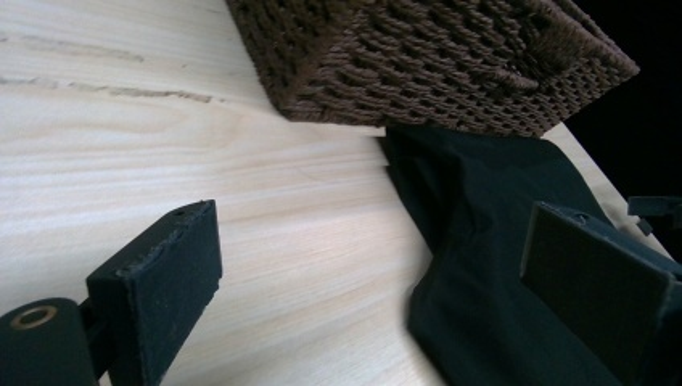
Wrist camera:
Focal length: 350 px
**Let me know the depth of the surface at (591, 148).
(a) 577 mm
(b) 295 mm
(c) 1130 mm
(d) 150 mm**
a

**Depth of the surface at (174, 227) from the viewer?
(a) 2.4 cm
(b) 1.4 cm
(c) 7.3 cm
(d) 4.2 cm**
c

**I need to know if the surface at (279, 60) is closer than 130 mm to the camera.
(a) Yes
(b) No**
b

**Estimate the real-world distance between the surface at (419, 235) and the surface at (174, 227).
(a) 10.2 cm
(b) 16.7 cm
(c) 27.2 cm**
b

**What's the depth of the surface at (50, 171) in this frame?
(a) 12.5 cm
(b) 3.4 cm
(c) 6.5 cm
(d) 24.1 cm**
a

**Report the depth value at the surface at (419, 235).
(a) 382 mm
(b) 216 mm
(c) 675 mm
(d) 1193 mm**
b

